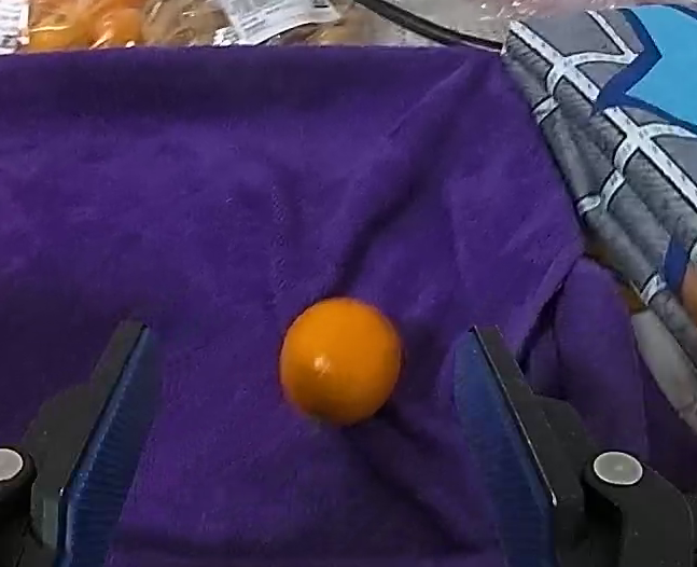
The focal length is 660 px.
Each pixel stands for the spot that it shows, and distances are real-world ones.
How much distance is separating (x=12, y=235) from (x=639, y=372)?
218 millimetres

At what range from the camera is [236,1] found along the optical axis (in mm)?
293

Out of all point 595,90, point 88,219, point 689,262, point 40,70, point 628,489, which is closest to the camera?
point 628,489

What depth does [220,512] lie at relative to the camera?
6.58 inches

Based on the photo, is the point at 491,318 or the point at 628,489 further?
the point at 491,318

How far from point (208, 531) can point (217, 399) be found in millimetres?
41

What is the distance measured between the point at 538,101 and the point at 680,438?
0.14m

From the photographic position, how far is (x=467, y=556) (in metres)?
0.13

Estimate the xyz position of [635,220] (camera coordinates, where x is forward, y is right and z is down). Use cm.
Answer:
(20.9, 9.7, -1.8)

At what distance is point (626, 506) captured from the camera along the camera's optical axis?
0.07m

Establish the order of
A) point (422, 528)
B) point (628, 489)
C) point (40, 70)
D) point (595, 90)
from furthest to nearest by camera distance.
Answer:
point (40, 70), point (595, 90), point (422, 528), point (628, 489)

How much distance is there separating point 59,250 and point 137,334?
5.41 inches

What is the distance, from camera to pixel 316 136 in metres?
0.26

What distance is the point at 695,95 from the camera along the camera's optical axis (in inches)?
9.10

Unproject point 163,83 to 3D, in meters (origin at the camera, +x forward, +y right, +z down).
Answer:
(0.263, -0.078, -0.083)

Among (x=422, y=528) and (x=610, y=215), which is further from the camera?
(x=610, y=215)

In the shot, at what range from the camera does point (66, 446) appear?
81 millimetres

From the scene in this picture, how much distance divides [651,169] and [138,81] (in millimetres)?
205

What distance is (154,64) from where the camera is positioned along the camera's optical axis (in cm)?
26.0

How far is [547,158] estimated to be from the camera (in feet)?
0.71

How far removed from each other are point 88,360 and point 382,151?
0.424ft

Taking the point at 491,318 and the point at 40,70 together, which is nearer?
the point at 491,318

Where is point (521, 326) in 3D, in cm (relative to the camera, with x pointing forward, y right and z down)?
(17.6, 4.7, 1.2)
